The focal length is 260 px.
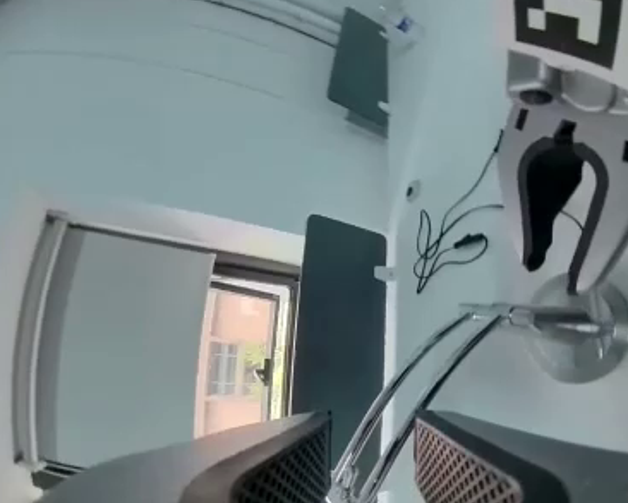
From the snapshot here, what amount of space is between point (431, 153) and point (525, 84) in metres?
0.622

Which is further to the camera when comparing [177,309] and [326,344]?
[177,309]

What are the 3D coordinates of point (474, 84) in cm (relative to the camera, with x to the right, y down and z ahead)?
(37.4, -44.1, 52.7)

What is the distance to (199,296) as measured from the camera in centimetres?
77.1

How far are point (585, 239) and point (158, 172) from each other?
82.0 cm

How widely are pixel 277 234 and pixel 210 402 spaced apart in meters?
0.728

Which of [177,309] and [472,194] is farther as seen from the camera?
[177,309]

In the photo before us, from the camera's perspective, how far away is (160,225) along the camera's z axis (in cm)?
72.5

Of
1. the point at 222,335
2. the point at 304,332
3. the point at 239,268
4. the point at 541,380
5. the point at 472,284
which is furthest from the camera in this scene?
the point at 222,335

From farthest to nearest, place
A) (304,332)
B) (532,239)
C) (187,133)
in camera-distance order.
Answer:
(187,133)
(304,332)
(532,239)

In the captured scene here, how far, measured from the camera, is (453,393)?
39.5 centimetres

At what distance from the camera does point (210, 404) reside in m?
0.917

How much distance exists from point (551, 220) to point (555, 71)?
0.113 meters

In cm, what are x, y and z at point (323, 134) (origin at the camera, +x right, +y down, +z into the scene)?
(2.2, -40.8, 89.4)

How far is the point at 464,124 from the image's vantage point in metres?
0.536

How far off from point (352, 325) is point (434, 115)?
0.631 metres

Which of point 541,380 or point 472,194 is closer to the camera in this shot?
point 541,380

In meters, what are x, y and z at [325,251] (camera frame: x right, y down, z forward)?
(0.026, 0.000, 0.639)

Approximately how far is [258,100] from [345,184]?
0.422m

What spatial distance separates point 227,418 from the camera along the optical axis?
917 mm

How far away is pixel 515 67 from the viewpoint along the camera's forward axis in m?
0.092

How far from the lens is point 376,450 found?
0.508 meters

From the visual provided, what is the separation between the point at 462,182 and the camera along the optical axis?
50.7cm
